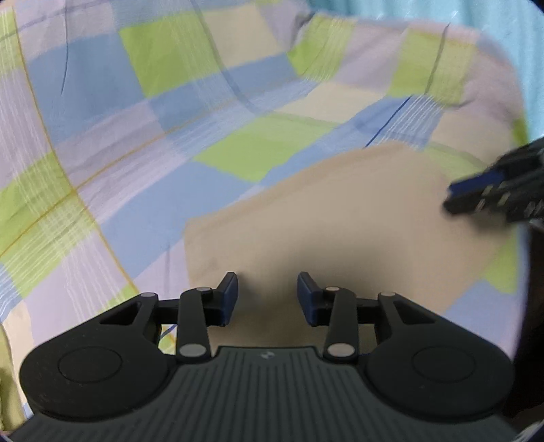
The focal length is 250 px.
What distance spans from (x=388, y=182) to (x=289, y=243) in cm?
11.4

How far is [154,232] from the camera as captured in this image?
0.26m

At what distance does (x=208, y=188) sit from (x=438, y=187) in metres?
0.26

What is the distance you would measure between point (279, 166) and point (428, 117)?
0.883 ft

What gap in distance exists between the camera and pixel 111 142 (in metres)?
0.31

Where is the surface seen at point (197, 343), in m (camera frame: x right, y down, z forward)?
(-0.019, 0.035, 0.062)

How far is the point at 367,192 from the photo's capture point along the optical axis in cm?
21.6

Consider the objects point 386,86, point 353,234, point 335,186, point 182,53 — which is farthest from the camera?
point 386,86

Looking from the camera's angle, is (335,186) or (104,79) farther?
(104,79)

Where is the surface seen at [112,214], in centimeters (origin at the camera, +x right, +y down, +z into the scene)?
(-21.3, -0.4, 30.1)

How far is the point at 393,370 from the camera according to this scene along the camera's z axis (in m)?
0.05

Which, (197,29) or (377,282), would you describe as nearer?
(377,282)

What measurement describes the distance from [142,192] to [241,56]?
13.86 inches

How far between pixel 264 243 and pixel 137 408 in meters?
0.17

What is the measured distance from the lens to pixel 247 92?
0.47 m

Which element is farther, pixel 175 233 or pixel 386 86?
pixel 386 86

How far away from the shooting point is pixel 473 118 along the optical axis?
0.32m

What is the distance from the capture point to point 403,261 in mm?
167

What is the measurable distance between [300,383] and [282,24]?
2.204ft

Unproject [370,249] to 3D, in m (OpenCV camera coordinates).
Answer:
(0.078, 0.024, 0.179)

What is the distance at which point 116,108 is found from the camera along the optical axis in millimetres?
312

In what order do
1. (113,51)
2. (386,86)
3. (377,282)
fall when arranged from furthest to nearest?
(386,86) → (113,51) → (377,282)

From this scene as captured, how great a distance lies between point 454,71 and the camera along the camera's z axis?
0.33m
